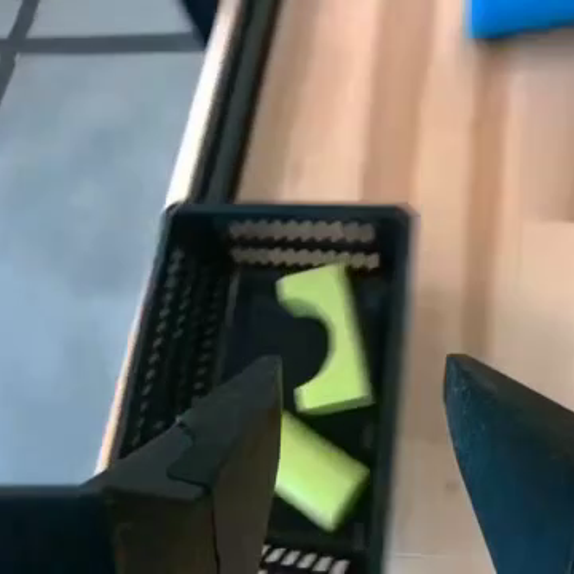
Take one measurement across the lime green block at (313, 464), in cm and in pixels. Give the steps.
Physical size ≈ 3.0 cm
Endpoints: (288, 501), (329, 442)
Apparent size = √((329 - 288)² + (501 - 442)²) = 72 px
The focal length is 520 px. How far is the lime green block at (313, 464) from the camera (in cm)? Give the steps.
Distance from the camera = focal length × physical size / apparent size = 520 × 3.0 / 72 = 21.7 cm
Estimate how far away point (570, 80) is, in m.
0.271
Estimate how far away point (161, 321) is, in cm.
23.4
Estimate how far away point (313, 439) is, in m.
0.226
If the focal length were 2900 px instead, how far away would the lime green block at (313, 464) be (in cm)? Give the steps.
Distance from the camera = focal length × physical size / apparent size = 2900 × 3.0 / 72 = 120.8 cm
